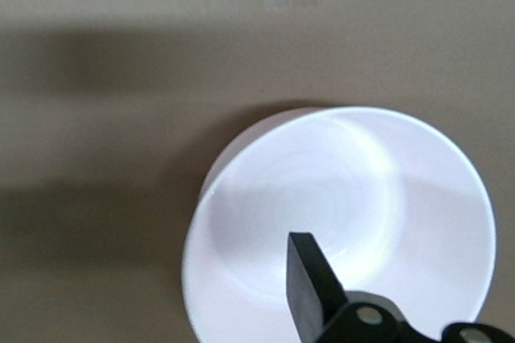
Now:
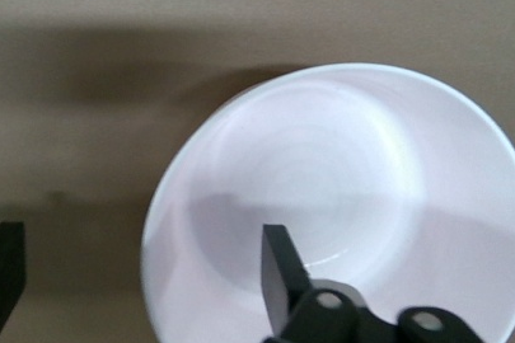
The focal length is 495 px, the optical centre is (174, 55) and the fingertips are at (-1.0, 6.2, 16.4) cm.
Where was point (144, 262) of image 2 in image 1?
[183, 265]
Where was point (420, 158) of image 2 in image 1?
[401, 173]
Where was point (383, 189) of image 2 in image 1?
[371, 202]
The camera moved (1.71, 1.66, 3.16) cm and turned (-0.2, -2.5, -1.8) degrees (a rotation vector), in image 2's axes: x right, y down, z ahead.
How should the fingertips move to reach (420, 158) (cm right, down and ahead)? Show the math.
In image 1: (401, 173)
Lens distortion: small
Corrected for the turn = (401, 173) rotated by (0.2, 2.5, 1.8) degrees = (424, 181)
Shift in y = 181 - 158 = 23 px
Pixels from centre = 181 - 55 = 126 px
Depth = (focal length * move down - pixels from centre * move ahead) / shift = (495 * 1.66 - 126 * 3.16) / 23 = (821.7 - 398.16) / 23 = 423.54 / 23 = 18.4 cm
Right of the camera = (x - centre x) * depth / focal length = (420 - 174) * 18.4 / 495 = 9.1 cm
Down from the camera = (y - centre y) * depth / focal length = (158 - 55) * 18.4 / 495 = 3.8 cm
From the fingertips = (right, down, depth) - fingertips = (9.1, 3.8, 18.4) - (-1.0, 6.2, 16.4) = (10.1, -2.4, 2.0) cm
If I closed now, would that point be between the fingertips? no
